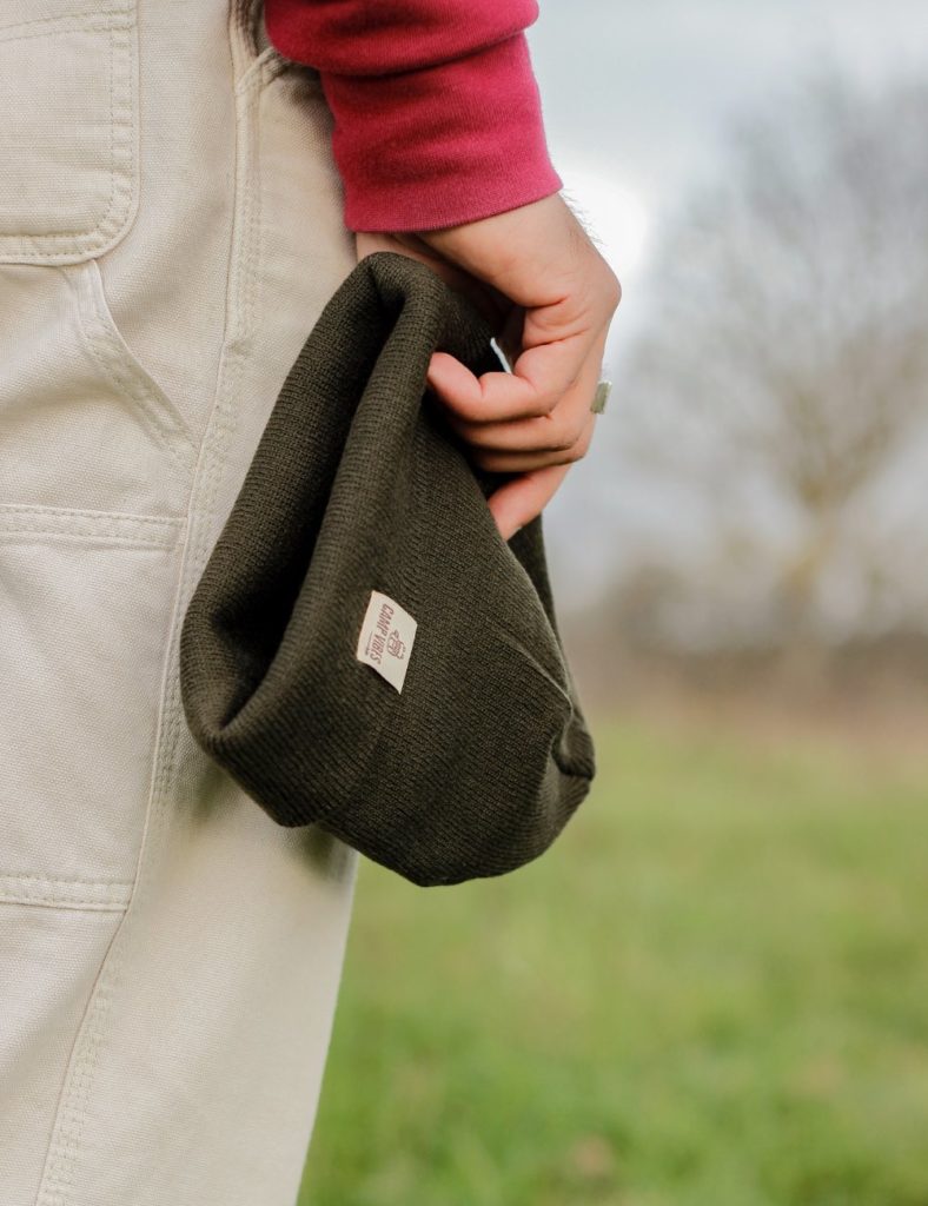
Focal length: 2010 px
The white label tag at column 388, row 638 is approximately 2.1 centimetres in width.
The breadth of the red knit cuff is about 8.1 centimetres.
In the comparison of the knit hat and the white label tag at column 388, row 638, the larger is the knit hat.
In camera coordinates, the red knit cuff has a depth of 77.1 centimetres.
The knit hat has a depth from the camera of 75.5 centimetres.
